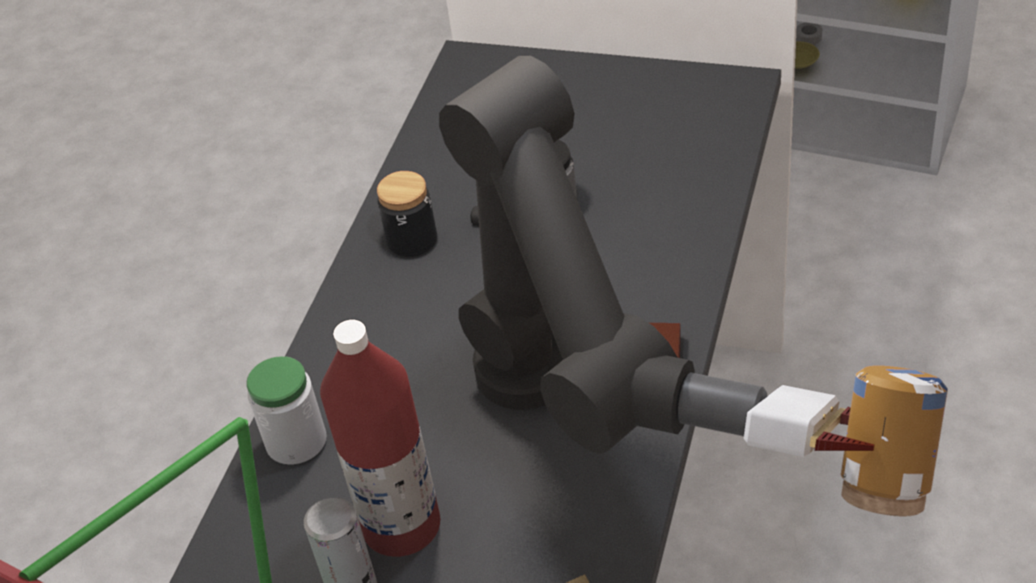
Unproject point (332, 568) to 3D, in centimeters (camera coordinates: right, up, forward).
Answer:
(-18.8, -28.1, 148.5)

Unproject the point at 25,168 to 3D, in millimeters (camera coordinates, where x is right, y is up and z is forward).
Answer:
(-1076, 270, 3204)

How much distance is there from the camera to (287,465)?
1.689 meters

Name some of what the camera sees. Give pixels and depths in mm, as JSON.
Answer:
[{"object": "jar", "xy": [286, 410], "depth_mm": 1617}]

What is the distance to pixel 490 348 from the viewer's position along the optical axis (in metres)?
1.663

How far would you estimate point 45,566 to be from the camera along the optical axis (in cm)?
113.4

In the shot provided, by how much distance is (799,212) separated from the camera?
112.61 inches

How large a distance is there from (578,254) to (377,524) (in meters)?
0.386

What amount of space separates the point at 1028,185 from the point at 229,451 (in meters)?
1.598

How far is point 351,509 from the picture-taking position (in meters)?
1.469

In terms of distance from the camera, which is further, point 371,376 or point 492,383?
point 492,383

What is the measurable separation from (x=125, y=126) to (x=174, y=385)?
0.818m

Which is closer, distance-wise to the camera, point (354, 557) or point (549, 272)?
point (549, 272)

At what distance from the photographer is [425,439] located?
1.695 metres

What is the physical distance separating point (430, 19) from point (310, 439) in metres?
1.953

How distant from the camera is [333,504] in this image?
4.837 feet

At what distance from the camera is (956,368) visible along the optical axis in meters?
2.549

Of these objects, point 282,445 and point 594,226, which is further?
point 594,226
